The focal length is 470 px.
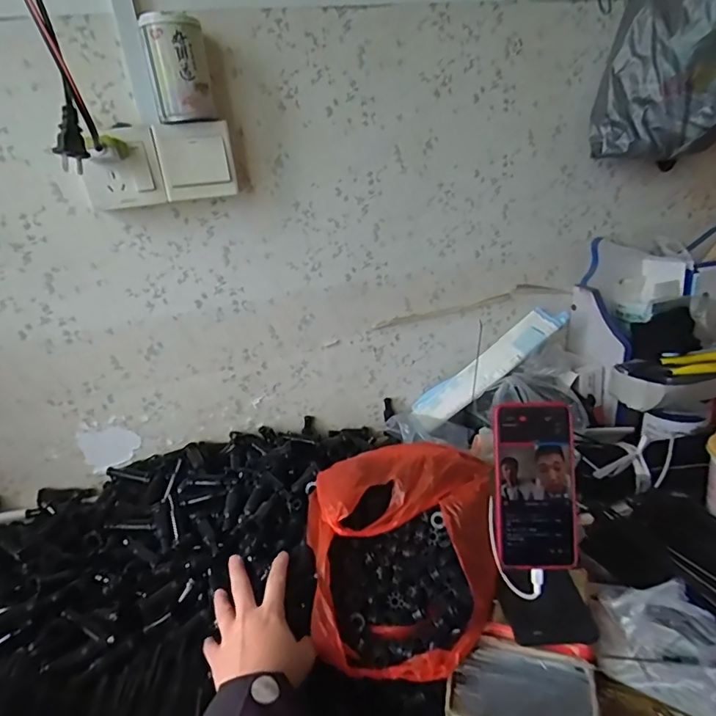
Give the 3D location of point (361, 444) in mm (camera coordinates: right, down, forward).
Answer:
(6, 145, 781)

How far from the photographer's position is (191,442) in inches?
28.35

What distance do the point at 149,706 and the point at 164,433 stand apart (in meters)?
0.375

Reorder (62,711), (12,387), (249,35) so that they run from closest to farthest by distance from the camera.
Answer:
(62,711) → (249,35) → (12,387)

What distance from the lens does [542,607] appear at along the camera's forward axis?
476 millimetres

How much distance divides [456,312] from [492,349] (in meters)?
0.097

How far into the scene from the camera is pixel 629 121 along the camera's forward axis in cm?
70.5

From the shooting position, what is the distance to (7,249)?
0.580 metres

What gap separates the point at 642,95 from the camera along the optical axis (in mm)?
688

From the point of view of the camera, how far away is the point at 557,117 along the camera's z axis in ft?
2.480

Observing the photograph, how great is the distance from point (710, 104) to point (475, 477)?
0.636 meters

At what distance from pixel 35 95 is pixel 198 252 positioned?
0.243 meters

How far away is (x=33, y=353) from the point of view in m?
0.631

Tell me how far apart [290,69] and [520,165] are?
38.8 cm

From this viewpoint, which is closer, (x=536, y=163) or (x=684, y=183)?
(x=536, y=163)

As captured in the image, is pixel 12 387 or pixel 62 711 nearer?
pixel 62 711

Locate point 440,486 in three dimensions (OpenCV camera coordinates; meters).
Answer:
(0.102, 0.158, 0.577)

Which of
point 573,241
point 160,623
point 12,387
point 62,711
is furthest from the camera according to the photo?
point 573,241

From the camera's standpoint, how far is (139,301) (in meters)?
0.645

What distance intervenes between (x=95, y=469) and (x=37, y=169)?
425 millimetres

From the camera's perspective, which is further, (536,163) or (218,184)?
(536,163)

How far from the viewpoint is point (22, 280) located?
59.7 centimetres

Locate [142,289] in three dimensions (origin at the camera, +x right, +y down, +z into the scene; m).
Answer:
(-0.296, -0.094, 0.642)
